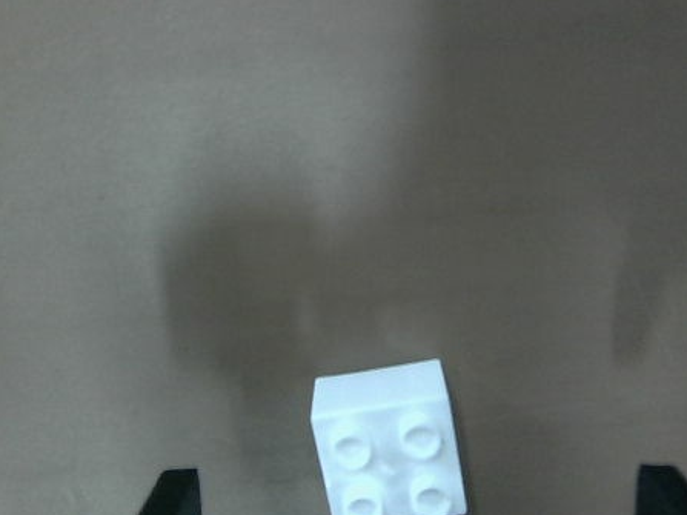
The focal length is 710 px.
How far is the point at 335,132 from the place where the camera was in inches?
6.48

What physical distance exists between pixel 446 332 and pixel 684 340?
60 mm

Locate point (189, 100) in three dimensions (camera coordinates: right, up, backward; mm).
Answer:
(-35, 36, -163)

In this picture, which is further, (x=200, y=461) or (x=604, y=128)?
(x=200, y=461)

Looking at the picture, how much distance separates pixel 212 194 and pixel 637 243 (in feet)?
0.337

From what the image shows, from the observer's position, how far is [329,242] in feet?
0.567

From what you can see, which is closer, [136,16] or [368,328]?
[136,16]

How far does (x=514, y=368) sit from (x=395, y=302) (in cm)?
3.5

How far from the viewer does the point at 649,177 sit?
0.543 ft

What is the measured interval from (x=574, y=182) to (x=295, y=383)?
0.085 metres

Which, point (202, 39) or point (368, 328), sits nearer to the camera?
point (202, 39)

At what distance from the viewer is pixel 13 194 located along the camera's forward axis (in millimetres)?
171

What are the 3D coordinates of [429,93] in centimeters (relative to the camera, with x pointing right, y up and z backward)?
(2.0, 3.8, -16.1)

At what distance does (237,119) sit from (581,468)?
0.127 metres

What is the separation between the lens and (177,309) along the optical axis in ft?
0.588

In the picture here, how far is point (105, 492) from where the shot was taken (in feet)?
0.642

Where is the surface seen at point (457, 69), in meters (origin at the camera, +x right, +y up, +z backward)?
(0.026, 0.043, -0.159)

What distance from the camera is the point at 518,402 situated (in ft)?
0.606

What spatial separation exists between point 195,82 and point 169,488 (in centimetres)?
8.7

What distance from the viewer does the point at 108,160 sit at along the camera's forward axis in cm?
16.8

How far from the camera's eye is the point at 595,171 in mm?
165
